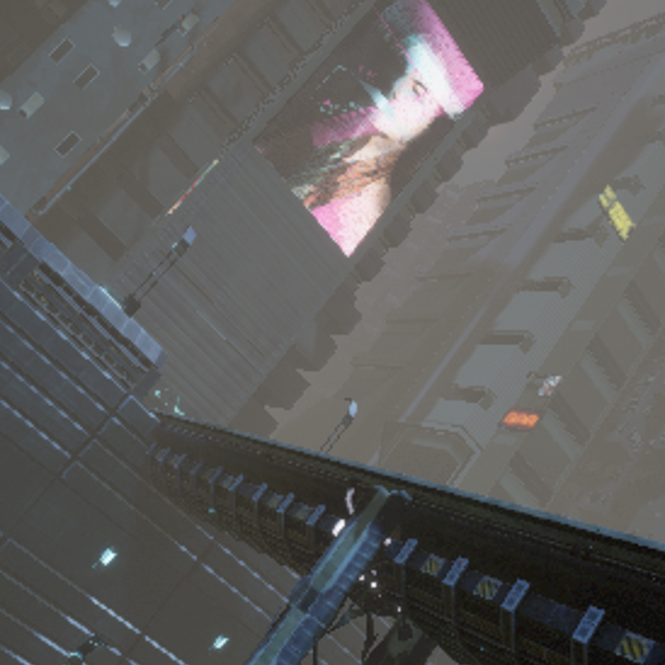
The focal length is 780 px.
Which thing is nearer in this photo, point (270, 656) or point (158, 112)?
point (270, 656)

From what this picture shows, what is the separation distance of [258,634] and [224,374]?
14889mm

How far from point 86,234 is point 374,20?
1398 inches

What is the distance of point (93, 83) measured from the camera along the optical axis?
37.8 metres

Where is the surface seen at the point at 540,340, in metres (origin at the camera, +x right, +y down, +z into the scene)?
(16.59, 1.04, 64.01)

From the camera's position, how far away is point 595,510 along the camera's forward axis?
72.4 m

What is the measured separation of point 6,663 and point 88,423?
26.8 feet

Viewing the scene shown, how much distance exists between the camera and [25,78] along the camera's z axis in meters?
36.1

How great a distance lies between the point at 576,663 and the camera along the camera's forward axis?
1040 centimetres

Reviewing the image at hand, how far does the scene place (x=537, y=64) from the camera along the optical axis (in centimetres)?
5687

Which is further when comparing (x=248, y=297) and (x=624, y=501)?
(x=624, y=501)

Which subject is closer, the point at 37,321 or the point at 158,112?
the point at 37,321

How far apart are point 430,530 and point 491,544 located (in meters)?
1.51

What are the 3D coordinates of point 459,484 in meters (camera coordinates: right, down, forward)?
(9.71, 11.94, 59.61)

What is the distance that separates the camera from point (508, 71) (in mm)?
48854

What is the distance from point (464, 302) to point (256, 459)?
2186 inches

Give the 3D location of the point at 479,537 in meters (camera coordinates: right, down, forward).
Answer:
(2.41, 3.45, 12.75)

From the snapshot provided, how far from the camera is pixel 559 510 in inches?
2963

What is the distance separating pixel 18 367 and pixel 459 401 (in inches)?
1709

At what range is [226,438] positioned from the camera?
73.3 ft

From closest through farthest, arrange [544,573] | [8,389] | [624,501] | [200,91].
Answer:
[544,573]
[8,389]
[200,91]
[624,501]

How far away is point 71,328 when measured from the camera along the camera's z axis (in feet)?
83.3

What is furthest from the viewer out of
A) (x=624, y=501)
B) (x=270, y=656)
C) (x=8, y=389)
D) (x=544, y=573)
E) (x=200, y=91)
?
(x=624, y=501)
